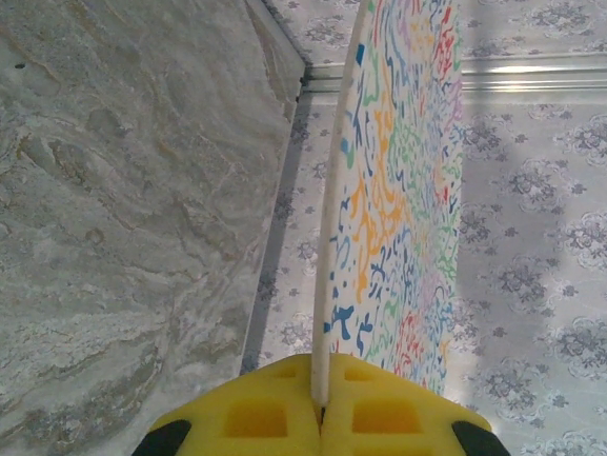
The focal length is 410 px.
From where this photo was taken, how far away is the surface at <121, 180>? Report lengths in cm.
Approximately 30.4 centimeters.
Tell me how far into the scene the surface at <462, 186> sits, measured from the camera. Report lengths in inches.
Looks like 19.9 inches.
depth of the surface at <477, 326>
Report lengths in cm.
Roughly 46.7 centimeters from the viewpoint.
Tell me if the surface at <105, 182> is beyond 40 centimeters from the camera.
no
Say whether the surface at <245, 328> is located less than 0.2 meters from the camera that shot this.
no
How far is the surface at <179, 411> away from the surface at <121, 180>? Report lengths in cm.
~27.0 centimeters
